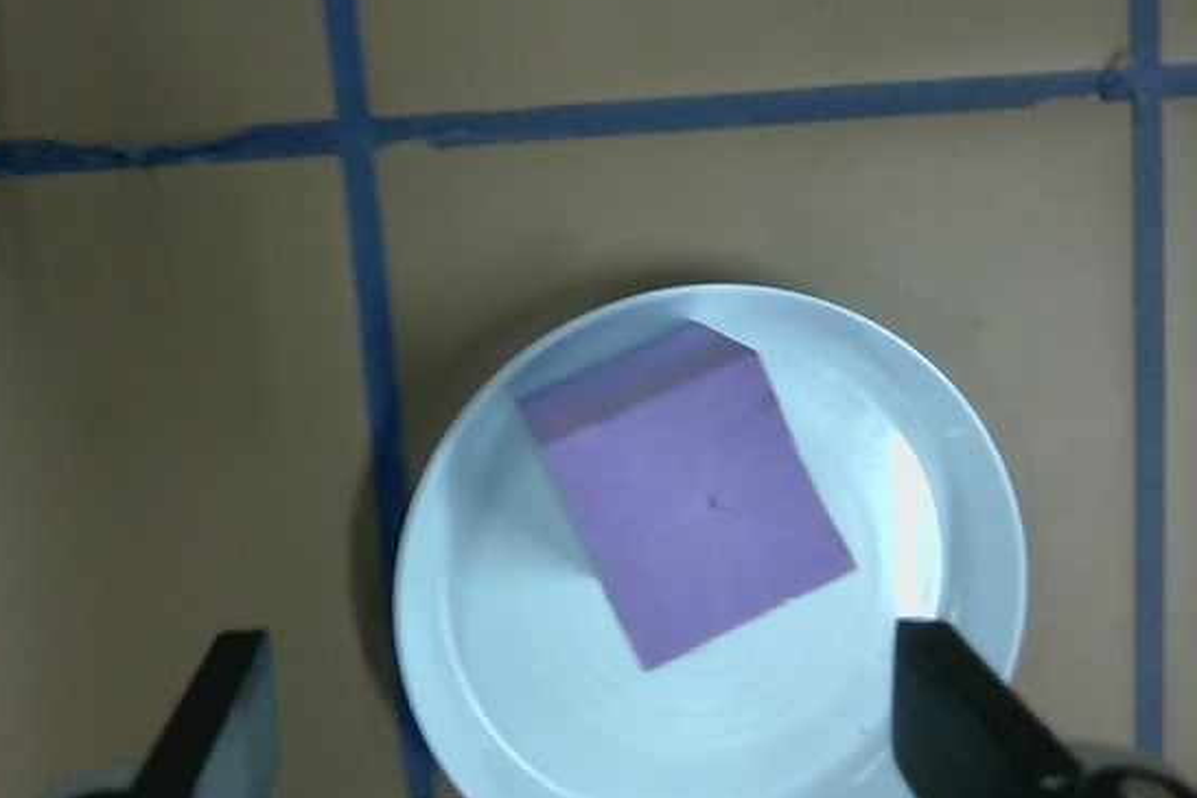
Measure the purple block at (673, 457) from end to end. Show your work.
Actual size ≈ 7.9 cm
Edge pixels: (623, 353), (751, 619)
Size in pixels = √((751 − 623)² + (619 − 353)²) = 295 px
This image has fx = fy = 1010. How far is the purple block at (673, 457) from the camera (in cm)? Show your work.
Distance from the camera = focal length × actual size ÷ size in pixels = 1010 × 7.9 ÷ 295 = 27.0 cm
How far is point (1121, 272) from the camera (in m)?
0.311
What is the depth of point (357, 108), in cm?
28.9
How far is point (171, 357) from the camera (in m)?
0.294
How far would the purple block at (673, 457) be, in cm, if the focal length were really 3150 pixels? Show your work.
Distance from the camera = focal length × actual size ÷ size in pixels = 3150 × 7.9 ÷ 295 = 84.4 cm
